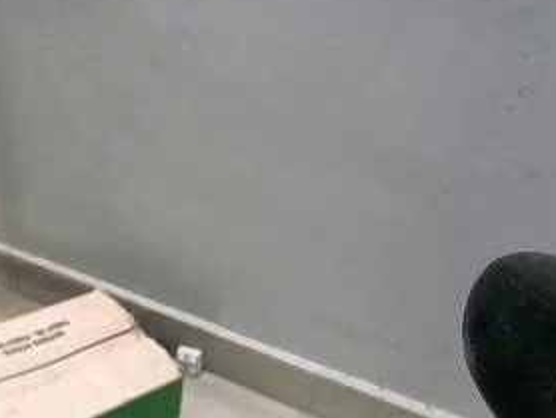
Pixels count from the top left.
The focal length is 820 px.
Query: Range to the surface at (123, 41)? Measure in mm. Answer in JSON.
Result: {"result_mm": 1010}
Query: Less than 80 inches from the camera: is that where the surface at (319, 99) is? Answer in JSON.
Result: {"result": true}
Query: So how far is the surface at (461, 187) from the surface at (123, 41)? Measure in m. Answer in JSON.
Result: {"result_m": 0.444}
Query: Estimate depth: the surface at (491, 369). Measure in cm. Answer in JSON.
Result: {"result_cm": 10.1}
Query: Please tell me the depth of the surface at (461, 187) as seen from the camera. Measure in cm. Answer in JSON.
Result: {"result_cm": 93.9}
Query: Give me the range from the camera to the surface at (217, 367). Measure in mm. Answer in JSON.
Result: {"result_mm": 1202}
